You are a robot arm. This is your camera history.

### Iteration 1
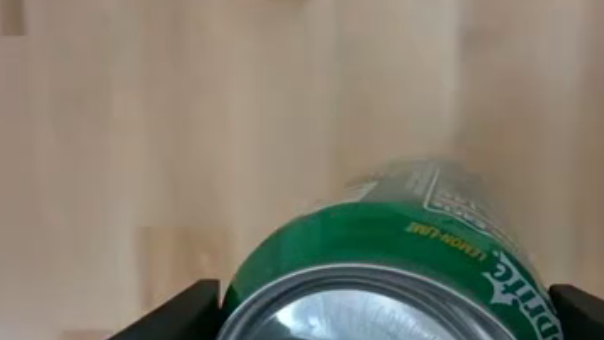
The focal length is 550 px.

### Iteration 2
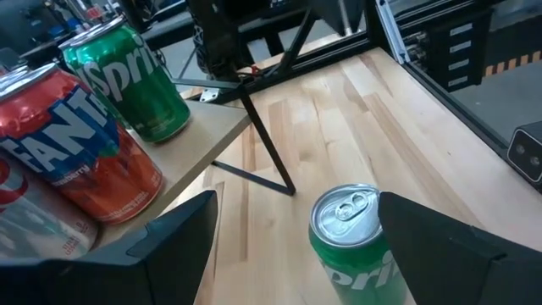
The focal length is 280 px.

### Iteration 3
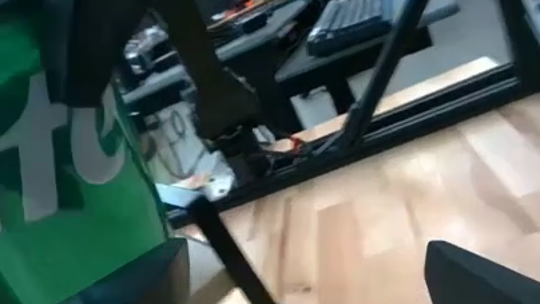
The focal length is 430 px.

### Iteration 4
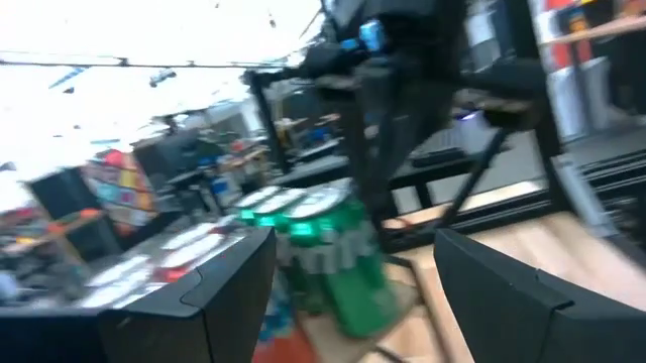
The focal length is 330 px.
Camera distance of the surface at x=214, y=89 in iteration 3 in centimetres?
50.0
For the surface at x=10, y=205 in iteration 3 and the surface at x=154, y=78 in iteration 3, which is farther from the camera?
surface at x=154, y=78 in iteration 3
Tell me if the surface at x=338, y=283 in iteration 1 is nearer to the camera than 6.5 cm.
no
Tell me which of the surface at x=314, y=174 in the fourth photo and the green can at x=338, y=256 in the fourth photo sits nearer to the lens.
green can at x=338, y=256 in the fourth photo
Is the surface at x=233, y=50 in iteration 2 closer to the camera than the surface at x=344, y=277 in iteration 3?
no
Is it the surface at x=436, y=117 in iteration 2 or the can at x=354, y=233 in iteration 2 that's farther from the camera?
surface at x=436, y=117 in iteration 2
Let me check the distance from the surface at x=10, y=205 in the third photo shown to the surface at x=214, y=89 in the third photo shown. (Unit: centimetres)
40.0
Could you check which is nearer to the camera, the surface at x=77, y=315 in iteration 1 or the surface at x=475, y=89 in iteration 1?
surface at x=475, y=89 in iteration 1
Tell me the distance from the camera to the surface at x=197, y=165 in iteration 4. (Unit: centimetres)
441.4
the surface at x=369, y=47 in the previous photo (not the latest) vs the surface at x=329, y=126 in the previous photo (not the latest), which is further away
surface at x=369, y=47 in the previous photo (not the latest)
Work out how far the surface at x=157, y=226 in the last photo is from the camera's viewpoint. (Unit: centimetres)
430.0
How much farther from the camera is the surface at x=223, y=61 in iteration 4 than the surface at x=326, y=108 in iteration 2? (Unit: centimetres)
390.1
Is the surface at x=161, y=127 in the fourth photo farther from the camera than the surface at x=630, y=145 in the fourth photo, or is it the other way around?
surface at x=161, y=127 in the fourth photo
